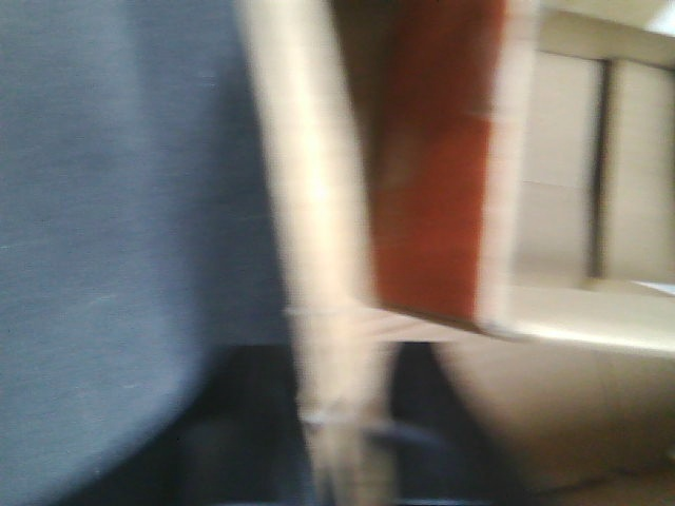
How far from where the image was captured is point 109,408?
0.27 m

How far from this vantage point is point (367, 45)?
29.0 centimetres

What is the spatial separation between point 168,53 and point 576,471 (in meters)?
0.32

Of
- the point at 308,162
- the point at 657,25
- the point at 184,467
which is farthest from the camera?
the point at 657,25

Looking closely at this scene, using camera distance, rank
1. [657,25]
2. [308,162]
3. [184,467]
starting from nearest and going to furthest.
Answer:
[184,467]
[308,162]
[657,25]

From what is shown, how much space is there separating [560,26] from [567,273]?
0.13m

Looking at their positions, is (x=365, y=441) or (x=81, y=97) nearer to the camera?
(x=365, y=441)

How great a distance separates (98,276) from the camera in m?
0.27

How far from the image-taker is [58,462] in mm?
269

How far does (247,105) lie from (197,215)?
0.218 ft

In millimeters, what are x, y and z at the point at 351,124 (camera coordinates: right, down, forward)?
(14, -57, 279)

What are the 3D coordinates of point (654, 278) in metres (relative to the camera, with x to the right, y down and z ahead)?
(0.190, 0.028, 0.301)

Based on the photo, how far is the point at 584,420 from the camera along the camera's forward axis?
299 millimetres

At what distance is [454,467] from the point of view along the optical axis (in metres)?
0.07

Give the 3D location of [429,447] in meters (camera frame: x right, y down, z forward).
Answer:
(0.014, 0.029, 0.071)

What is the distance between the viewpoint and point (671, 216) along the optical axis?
0.991 feet

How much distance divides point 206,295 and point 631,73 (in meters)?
0.27

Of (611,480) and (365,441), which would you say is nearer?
(365,441)

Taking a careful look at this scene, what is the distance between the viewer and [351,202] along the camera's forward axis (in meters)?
0.27

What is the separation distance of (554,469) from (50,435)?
0.884 feet

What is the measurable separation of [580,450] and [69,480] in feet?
0.91

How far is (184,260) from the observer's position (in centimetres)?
27.7

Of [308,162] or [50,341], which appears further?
[50,341]
